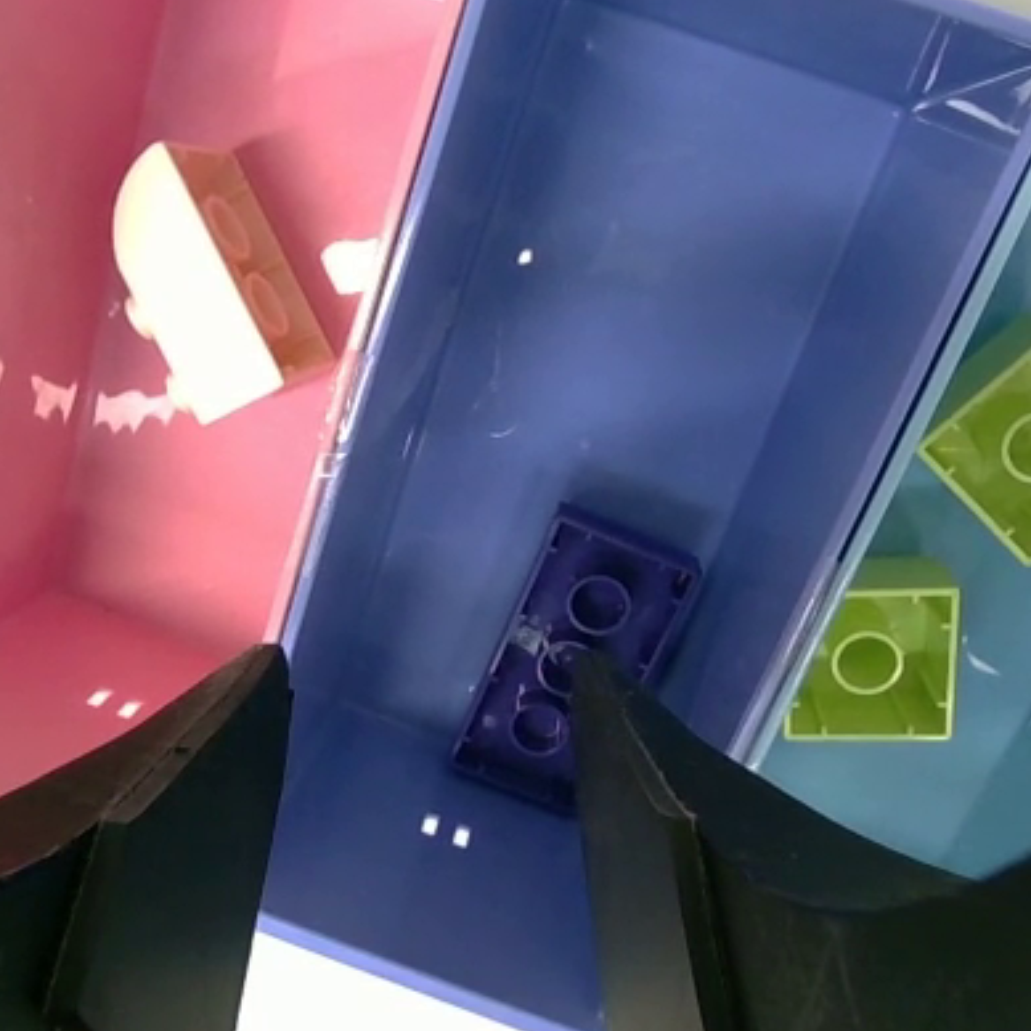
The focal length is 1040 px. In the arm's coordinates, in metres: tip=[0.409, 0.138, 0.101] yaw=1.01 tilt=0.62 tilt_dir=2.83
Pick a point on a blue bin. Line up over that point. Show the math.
Blue bin: pixel (727, 155)
Where the gripper would land: (507, 529)
Gap right in the image ≈ 0.042 m
Gap up in the image ≈ 0.076 m
Image right, in the arm's axes = (cos(yaw), sin(yaw)) = (cos(1.01), sin(1.01)) = (0.532, 0.847)
Image up, in the arm's axes = (-sin(yaw), cos(yaw)) = (-0.847, 0.532)
Move = gap right × image right + gap up × image up = 0.042 × (0.532, 0.847) + 0.076 × (-0.847, 0.532) = (-0.042, 0.076) m
Goal = tip + move = (0.409, 0.138) + (-0.042, 0.076) = (0.367, 0.214) m
Distance to move = √((-0.042)² + 0.076²) = 0.087 m
Lined up already (within 0.02 m)? 0.087 ≥ 0.02, so no
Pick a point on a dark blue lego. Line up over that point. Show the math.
Dark blue lego: pixel (616, 592)
Where the gripper would land: (507, 529)
Gap right in the image ≈ 0.024 m
Gap up in the image ≈ -0.010 m
Image right, in the arm's axes = (cos(yaw), sin(yaw)) = (cos(1.01), sin(1.01)) = (0.532, 0.847)
Image up, in the arm's axes = (-sin(yaw), cos(yaw)) = (-0.847, 0.532)
Move = gap right × image right + gap up × image up = 0.024 × (0.532, 0.847) + (-0.010) × (-0.847, 0.532) = (0.021, 0.015) m
Goal = tip + move = (0.409, 0.138) + (0.021, 0.015) = (0.430, 0.153) m
Distance to move = √(0.021² + 0.015²) = 0.026 m
Lined up already (within 0.02 m)? 0.026 ≥ 0.02, so no
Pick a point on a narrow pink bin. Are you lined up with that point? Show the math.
Narrow pink bin: pixel (56, 552)
Where the gripper would land: (507, 529)
Gap right in the image ≈ -0.104 m
Gap up in the image ≈ -0.009 m
Image right, in the arm's axes = (cos(yaw), sin(yaw)) = (cos(1.01), sin(1.01)) = (0.532, 0.847)
Image up, in the arm's axes = (-sin(yaw), cos(yaw)) = (-0.847, 0.532)
Move = gap right × image right + gap up × image up = -0.104 × (0.532, 0.847) + (-0.009) × (-0.847, 0.532) = (-0.048, -0.093) m
Goal = tip + move = (0.409, 0.138) + (-0.048, -0.093) = (0.361, 0.045) m
Distance to move = √((-0.048)² + (-0.093)²) = 0.105 m
Lined up (within 0.02 m)? 0.105 ≥ 0.02, so no
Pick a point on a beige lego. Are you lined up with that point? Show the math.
Beige lego: pixel (216, 292)
Where the gripper would land: (507, 529)
Gap right in the image ≈ -0.048 m
Gap up in the image ≈ 0.052 m
Image right, in the arm's axes = (cos(yaw), sin(yaw)) = (cos(1.01), sin(1.01)) = (0.532, 0.847)
Image up, in the arm's axes = (-sin(yaw), cos(yaw)) = (-0.847, 0.532)
Move = gap right × image right + gap up × image up = -0.048 × (0.532, 0.847) + 0.052 × (-0.847, 0.532) = (-0.070, -0.013) m
Goal = tip + move = (0.409, 0.138) + (-0.070, -0.013) = (0.339, 0.125) m
Distance to move = √((-0.070)² + (-0.013)²) = 0.071 m
Lined up (within 0.02 m)? 0.071 ≥ 0.02, so no
